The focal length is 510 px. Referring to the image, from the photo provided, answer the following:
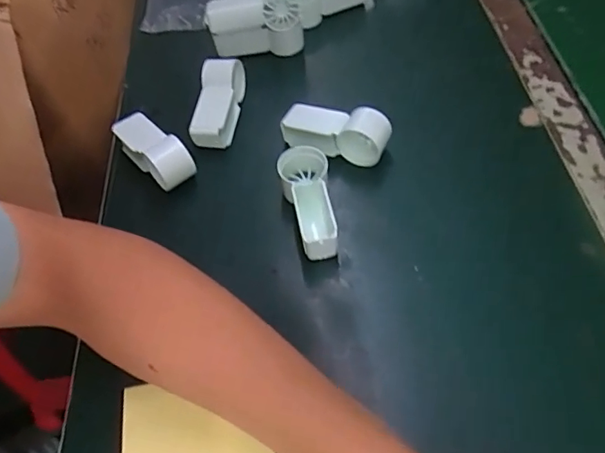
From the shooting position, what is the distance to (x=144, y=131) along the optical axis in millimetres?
452

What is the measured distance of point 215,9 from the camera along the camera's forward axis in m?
0.507

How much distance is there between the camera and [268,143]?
473 mm

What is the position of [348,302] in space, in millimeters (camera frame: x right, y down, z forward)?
(34, 56, 373)

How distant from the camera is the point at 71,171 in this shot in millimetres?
468

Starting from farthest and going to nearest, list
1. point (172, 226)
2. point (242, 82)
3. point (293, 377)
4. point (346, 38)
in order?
point (346, 38) > point (242, 82) > point (172, 226) > point (293, 377)

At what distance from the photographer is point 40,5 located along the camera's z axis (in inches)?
16.23

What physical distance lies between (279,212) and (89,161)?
0.194m

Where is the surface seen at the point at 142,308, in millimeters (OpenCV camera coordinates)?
(-95, 49, 301)

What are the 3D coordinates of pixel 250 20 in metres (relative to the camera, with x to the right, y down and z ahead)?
(-0.052, -0.204, 0.503)

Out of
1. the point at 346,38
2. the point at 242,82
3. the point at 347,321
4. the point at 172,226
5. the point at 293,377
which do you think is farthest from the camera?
the point at 346,38

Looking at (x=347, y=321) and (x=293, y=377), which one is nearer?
(x=293, y=377)

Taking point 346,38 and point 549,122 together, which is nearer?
point 549,122

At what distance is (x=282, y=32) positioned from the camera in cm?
50.3

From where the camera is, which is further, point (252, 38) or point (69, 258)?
point (252, 38)

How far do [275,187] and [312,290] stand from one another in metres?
0.104

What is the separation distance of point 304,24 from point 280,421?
422 millimetres

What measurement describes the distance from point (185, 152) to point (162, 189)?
4.7cm

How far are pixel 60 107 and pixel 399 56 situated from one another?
37.7 cm

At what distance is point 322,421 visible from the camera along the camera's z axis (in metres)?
0.271

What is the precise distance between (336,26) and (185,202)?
0.924 feet

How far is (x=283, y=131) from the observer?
45.2cm

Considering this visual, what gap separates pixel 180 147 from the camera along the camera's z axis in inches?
16.70
